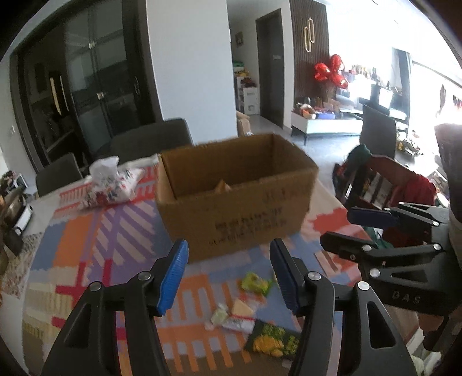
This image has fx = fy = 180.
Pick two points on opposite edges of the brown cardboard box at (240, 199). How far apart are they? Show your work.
True size ~ 19.7 cm
Opposite edges: (226, 140), (252, 246)
Apparent size = sqrt((252 - 226)**2 + (246 - 140)**2) = 109 px
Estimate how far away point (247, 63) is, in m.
3.052
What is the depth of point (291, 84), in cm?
201.6
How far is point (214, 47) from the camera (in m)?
0.961
